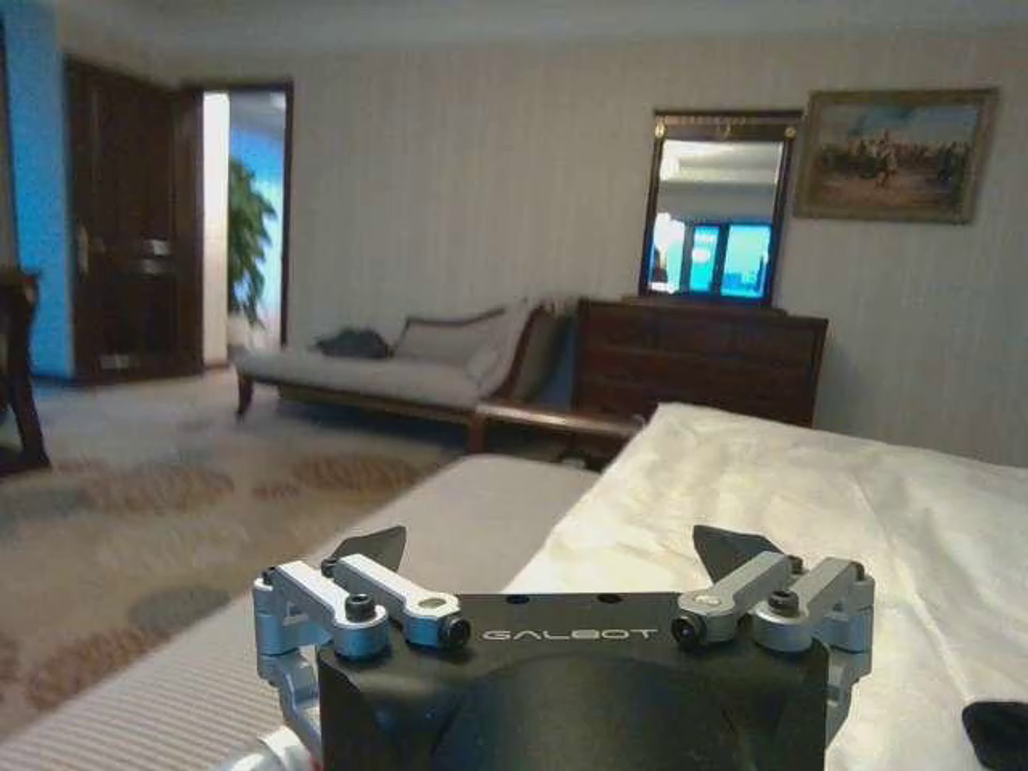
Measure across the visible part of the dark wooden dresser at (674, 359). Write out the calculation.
Physical size ≈ 109.9 cm
Endpoints: (578, 354), (818, 368)
Apparent size = sqrt((818 - 578)^2 + (368 - 354)^2) = 240 px
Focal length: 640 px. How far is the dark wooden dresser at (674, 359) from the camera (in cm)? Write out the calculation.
Depth = focal length * physical size / apparent size = 640 * 109.9 / 240 = 293.1 cm
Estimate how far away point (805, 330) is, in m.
2.810
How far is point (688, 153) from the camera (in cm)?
326.5
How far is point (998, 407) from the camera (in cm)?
302.0
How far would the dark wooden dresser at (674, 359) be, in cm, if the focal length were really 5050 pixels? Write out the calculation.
Depth = focal length * physical size / apparent size = 5050 * 109.9 / 240 = 2312.5 cm
